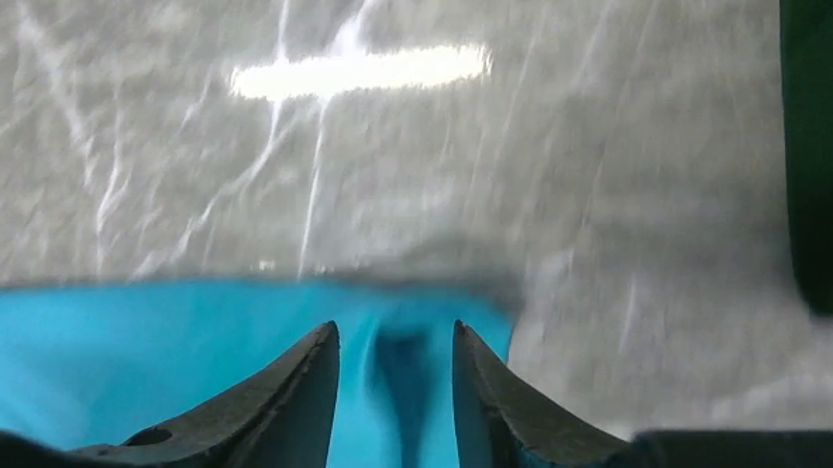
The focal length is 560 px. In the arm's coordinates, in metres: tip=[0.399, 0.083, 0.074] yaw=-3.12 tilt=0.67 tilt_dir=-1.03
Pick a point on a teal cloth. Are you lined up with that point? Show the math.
Teal cloth: pixel (81, 365)
Going straight down, the gripper lands at: (459, 272)
Offset right in the picture ≈ -0.202 m
Offset up in the picture ≈ -0.073 m
Picture right, in the arm's axes = (cos(yaw), sin(yaw)) = (cos(-3.12), sin(-3.12)) = (-1.000, -0.022)
Picture up, in the arm's axes = (-sin(yaw), cos(yaw)) = (0.022, -1.000)
Move = offset right × picture right + offset up × picture up = -0.202 × (-1.000, -0.022) + (-0.073) × (0.022, -1.000) = (0.200, 0.077) m
Target = tip + move = (0.399, 0.083) + (0.200, 0.077) = (0.599, 0.160) m
Length of the move = √(0.200² + 0.077²) = 0.214 m
Lined up (within 0.02 m)? 0.214 ≥ 0.02, so no
